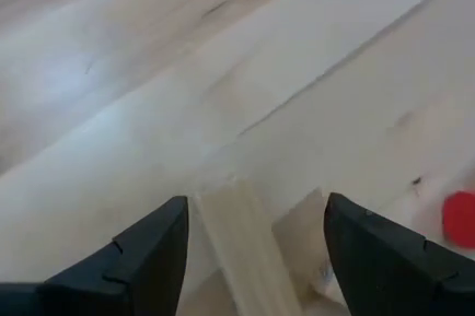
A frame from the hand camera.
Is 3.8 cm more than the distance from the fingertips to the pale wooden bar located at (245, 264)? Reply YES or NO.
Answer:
NO.
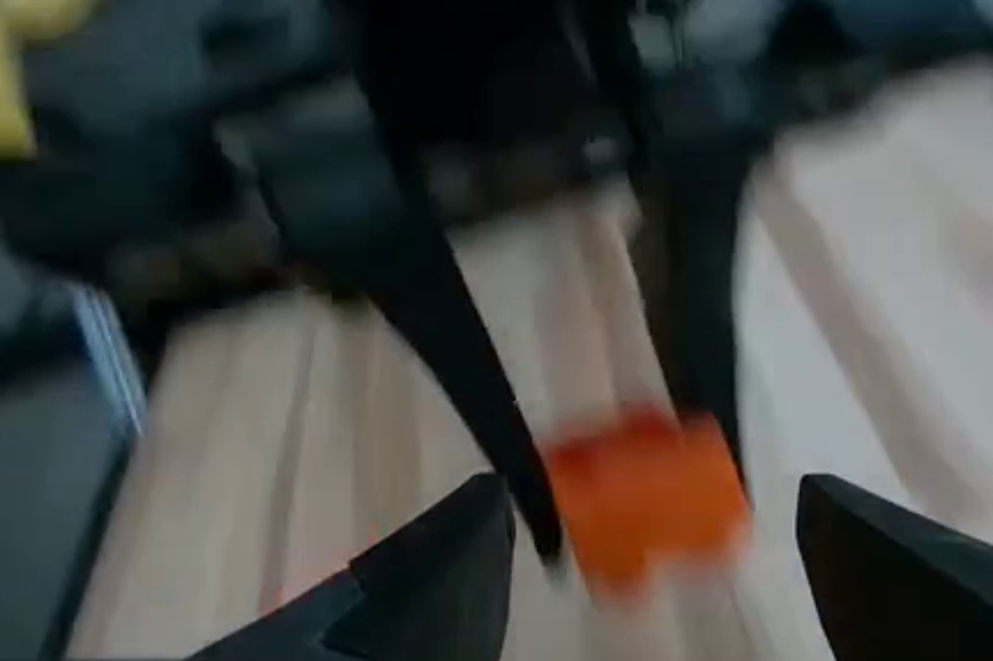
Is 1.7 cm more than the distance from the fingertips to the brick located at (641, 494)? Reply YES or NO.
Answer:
NO.
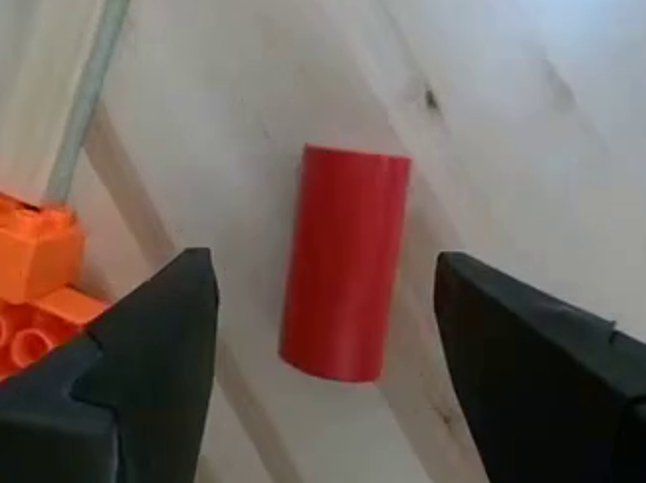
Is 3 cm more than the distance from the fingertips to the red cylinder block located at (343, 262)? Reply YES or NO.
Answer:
NO.
